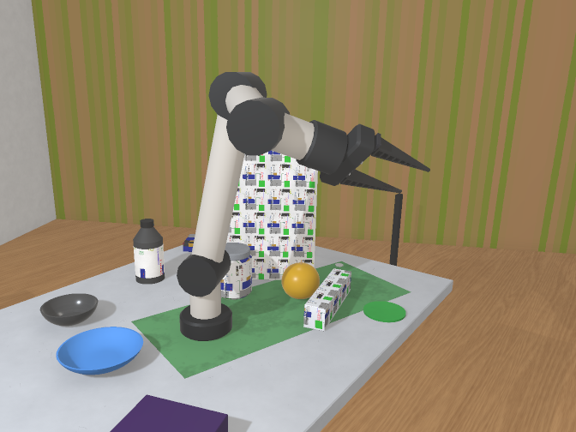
(1) Please determine how far apart the bowl @ (99, 350) and the bottle @ (148, 254) are.
Solution: 290mm
(2) Please determine how far apart the spot at pixel (138, 275) and the coaster @ (384, 311) are.
Solution: 549mm
(3) Please determine how far apart the spot at pixel (284, 220) and the spot at pixel (177, 255) are.
Solution: 348mm
(4) Please determine how far apart the spot at pixel (232, 232) and the spot at pixel (309, 183) are.
Solution: 206mm
(5) Please determine how far apart the spot at pixel (489, 342) and the spot at pixel (244, 235) are.
Solution: 1689mm
(6) Hey, which is nearer the camera, the bowl @ (99, 350) or the coaster @ (384, 311)?
Solution: the bowl
(7) Find the depth of the bottle @ (148, 254).
Solution: 1108mm
